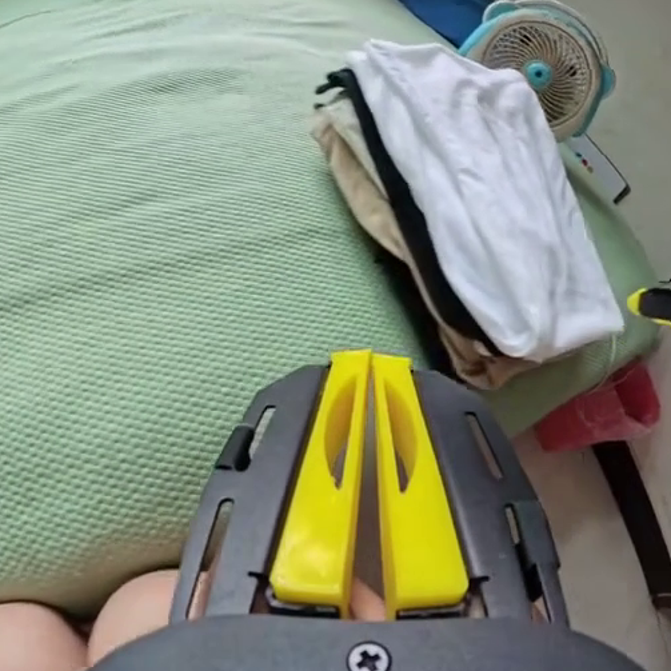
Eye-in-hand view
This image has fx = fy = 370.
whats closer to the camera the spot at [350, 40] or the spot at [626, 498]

The spot at [350, 40].

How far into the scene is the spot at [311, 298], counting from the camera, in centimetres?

About 38.1 centimetres.

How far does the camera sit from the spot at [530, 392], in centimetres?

About 45.8 centimetres.

